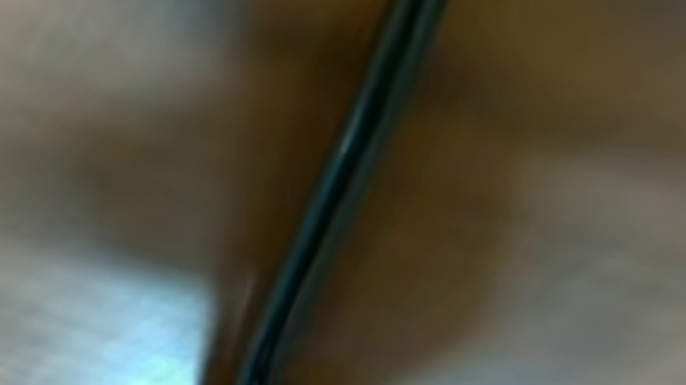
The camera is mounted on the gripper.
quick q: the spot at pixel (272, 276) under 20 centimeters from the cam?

Yes.

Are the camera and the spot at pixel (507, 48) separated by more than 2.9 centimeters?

Yes.

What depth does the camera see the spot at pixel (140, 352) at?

8.8 centimeters.

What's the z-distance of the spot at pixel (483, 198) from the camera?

7.7 centimeters.

